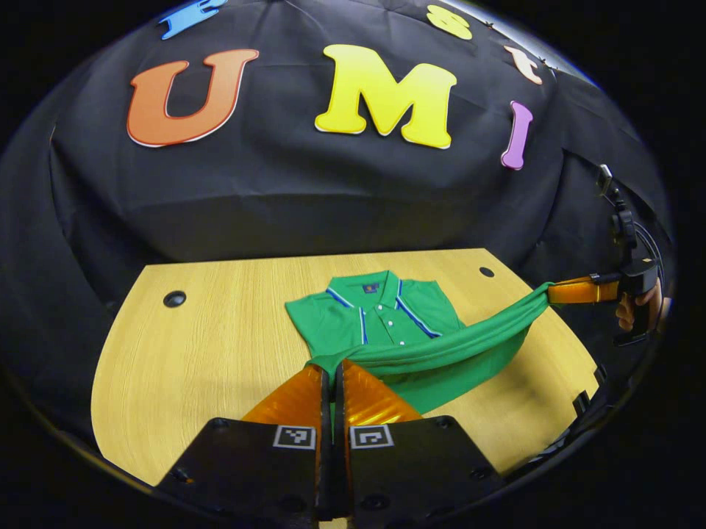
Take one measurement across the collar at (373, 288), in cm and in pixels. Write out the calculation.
True size: about 16.4 cm
Edges: (326, 290), (401, 288)
Size in pixels = sqrt((401 - 326)^2 + (290 - 288)^2) = 75 px
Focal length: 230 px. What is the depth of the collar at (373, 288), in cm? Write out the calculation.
Depth = focal length * true size / size in pixels = 230 * 16.4 / 75 = 50.3 cm
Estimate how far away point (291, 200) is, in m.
0.495
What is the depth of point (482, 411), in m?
0.236
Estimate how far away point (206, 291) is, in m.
0.439
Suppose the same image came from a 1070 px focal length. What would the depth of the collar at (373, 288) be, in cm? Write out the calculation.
Depth = focal length * true size / size in pixels = 1070 * 16.4 / 75 = 234.0 cm
